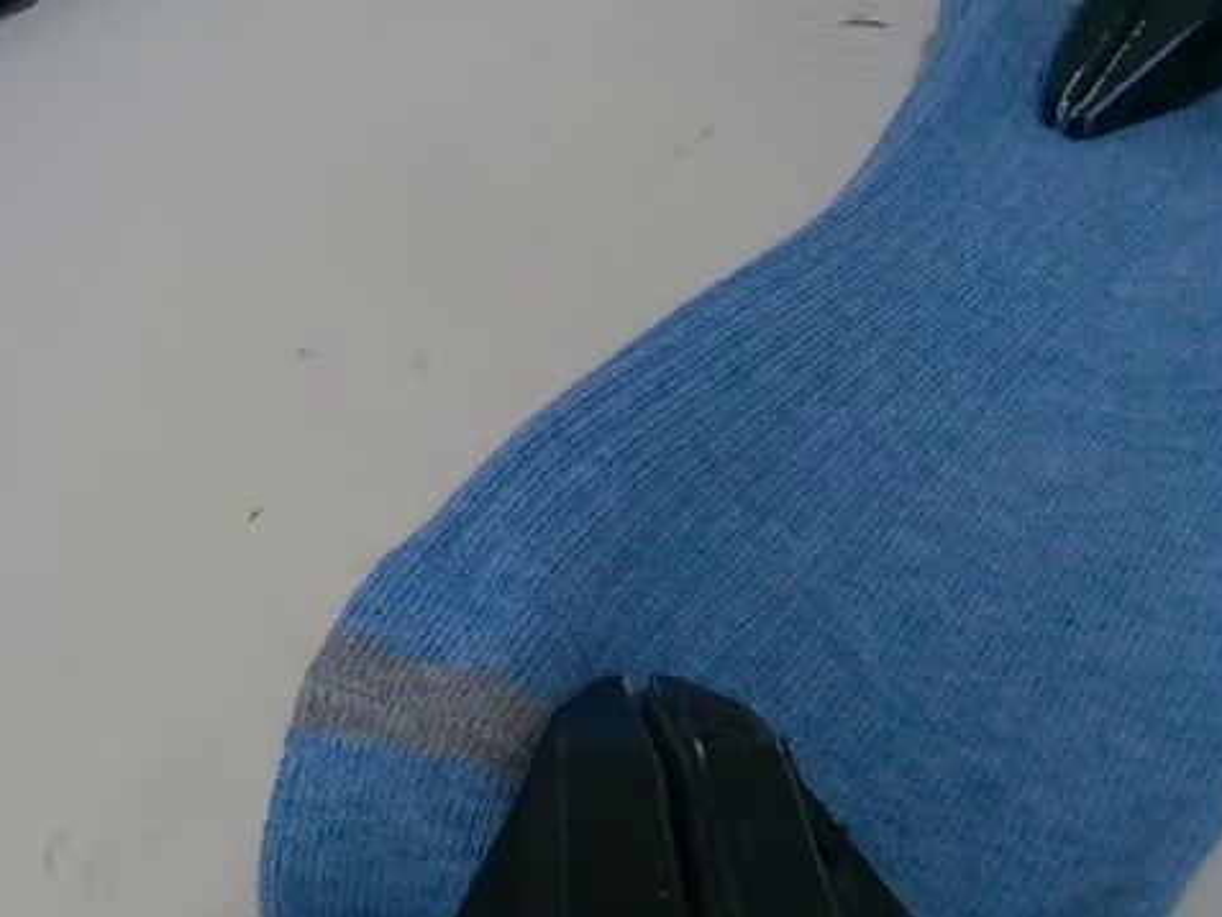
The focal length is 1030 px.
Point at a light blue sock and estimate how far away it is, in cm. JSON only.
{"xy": [987, 487], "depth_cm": 11.0}
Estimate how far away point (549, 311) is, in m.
0.137
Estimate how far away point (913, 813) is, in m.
0.093
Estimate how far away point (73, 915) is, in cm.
9.9
